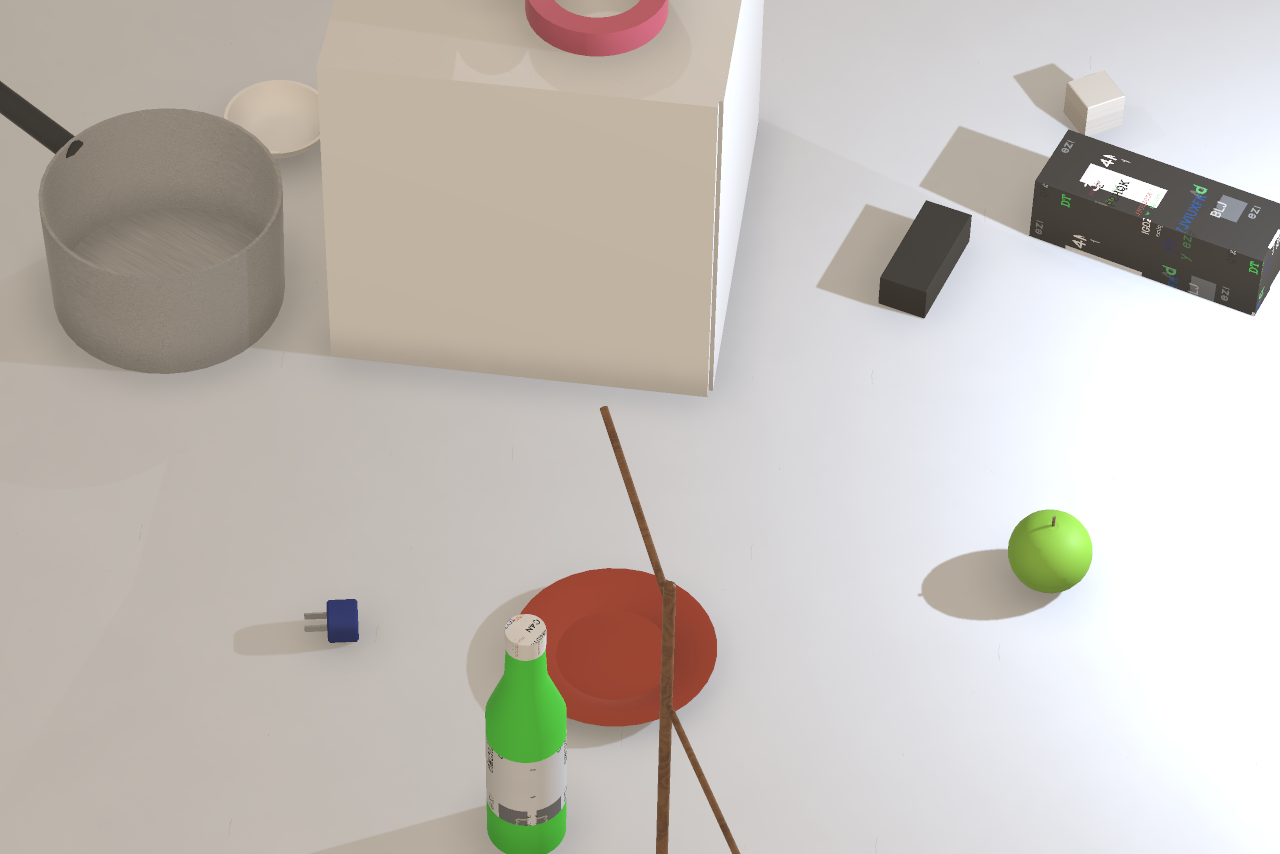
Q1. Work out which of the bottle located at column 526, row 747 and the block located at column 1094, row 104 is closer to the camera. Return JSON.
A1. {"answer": "bottle"}

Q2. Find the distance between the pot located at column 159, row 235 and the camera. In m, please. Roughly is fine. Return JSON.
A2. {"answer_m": 3.9}

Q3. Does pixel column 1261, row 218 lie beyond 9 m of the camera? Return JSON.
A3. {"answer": false}

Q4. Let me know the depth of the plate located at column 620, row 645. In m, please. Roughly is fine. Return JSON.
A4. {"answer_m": 3.6}

